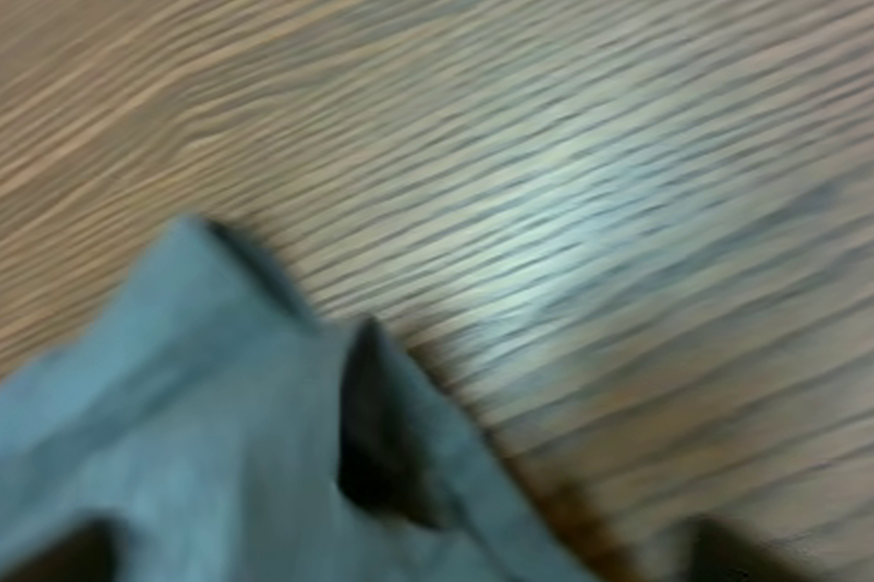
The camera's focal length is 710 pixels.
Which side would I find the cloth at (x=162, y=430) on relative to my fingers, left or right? Pretty sure it's left.
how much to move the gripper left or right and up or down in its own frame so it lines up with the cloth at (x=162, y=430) You'd move 2.8 inches to the left and 2.0 inches down.
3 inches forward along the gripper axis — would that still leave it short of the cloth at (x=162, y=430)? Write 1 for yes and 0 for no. 1
